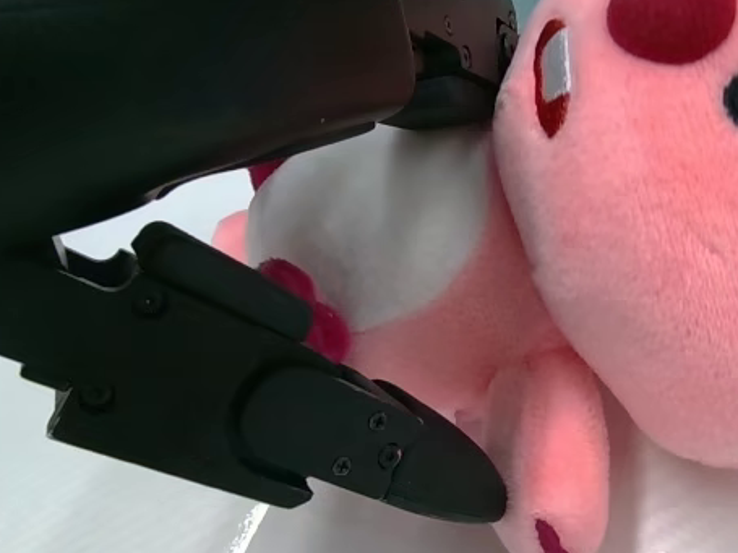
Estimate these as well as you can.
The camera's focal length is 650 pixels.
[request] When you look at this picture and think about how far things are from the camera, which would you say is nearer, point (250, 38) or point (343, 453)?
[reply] point (250, 38)
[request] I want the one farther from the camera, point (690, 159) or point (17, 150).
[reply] point (690, 159)
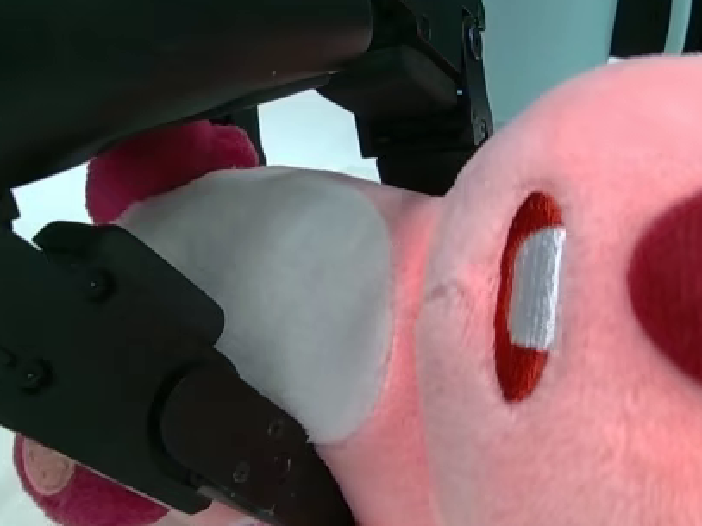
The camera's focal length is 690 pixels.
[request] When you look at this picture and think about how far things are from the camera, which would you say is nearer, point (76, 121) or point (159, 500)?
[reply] point (76, 121)
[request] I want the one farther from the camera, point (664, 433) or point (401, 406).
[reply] point (401, 406)
